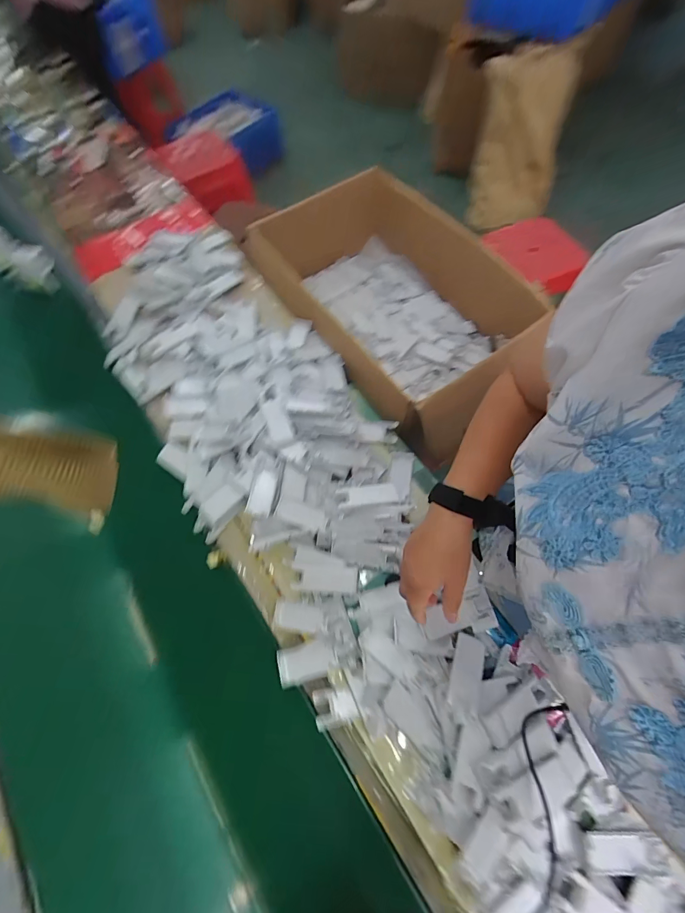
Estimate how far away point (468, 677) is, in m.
0.513
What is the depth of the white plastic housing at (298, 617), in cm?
57.3
